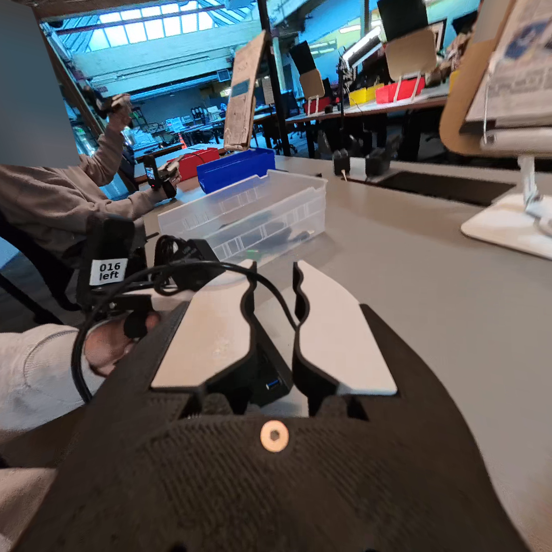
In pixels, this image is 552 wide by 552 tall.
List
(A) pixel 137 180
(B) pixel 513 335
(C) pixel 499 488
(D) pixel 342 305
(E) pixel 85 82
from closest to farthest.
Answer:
(D) pixel 342 305 < (C) pixel 499 488 < (B) pixel 513 335 < (A) pixel 137 180 < (E) pixel 85 82

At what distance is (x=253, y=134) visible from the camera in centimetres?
438.0

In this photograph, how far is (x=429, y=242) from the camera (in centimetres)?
36.7

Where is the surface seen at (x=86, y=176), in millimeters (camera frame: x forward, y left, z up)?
(964, 788, 415)

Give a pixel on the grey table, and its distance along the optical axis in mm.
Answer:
(433, 268), 322 mm

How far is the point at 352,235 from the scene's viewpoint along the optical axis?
43.8 centimetres

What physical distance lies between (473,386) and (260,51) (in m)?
1.35

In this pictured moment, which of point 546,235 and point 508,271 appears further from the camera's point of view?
point 546,235

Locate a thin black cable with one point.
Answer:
(277, 291)

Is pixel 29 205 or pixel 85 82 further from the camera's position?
pixel 85 82

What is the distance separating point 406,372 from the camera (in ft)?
0.23

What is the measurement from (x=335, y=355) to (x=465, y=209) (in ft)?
1.61

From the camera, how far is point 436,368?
0.22 m

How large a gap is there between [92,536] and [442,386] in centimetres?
8.3

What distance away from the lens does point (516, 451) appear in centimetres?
16.4

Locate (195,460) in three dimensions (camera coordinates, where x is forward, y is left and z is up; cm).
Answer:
(4.6, 1.6, -3.7)

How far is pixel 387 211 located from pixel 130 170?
95.87 inches

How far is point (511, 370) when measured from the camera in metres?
0.20

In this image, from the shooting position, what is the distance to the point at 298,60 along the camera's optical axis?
2.27 m
